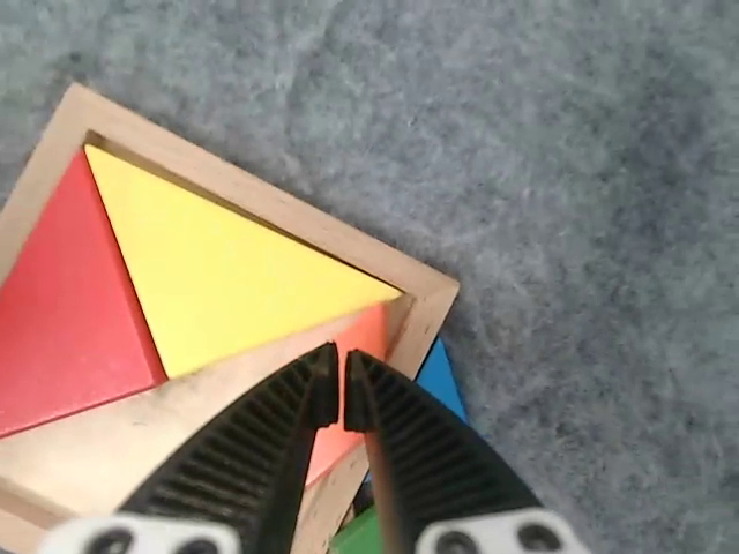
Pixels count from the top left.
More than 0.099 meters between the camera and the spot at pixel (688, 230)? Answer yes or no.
yes

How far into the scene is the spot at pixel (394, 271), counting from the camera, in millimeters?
154 millimeters

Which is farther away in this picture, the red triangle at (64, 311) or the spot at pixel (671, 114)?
the spot at pixel (671, 114)

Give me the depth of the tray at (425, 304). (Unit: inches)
6 inches

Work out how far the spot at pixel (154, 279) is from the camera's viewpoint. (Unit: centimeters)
15 centimeters

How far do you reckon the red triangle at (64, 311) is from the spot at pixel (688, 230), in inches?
7 inches

